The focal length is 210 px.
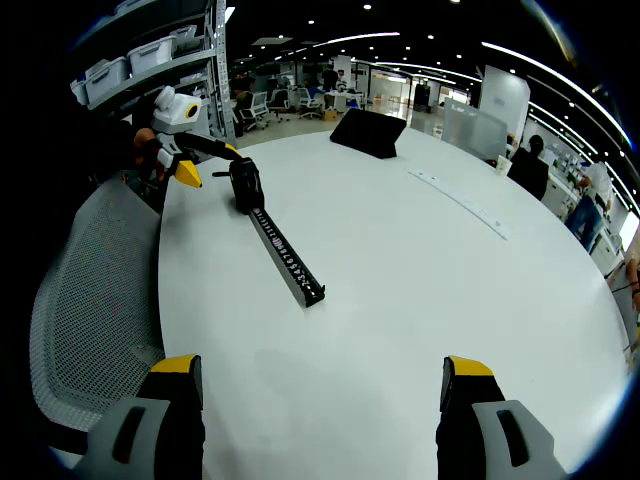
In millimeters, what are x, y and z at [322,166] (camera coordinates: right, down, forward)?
(1, -197, 452)

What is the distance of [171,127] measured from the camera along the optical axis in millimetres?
213

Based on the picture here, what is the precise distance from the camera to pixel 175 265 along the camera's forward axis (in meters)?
0.265

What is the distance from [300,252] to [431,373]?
0.700 ft

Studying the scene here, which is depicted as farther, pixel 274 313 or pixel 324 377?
pixel 274 313

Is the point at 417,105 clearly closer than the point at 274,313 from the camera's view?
No

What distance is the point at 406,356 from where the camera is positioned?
0.182 meters

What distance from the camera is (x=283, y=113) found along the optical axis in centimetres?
407.6

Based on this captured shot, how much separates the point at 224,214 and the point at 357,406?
34.3cm

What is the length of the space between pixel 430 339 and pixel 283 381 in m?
0.156

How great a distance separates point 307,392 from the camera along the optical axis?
0.163 m

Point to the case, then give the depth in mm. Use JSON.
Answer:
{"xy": [245, 185], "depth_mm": 325}

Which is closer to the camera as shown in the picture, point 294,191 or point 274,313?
point 274,313

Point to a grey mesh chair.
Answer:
(90, 300)

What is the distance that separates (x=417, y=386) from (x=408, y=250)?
18.0 cm

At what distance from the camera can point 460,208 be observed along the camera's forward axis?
354 millimetres

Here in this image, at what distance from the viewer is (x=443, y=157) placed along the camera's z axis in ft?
1.777

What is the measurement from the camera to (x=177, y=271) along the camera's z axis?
25.7 centimetres

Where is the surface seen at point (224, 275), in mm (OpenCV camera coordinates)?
(-126, 29, 253)
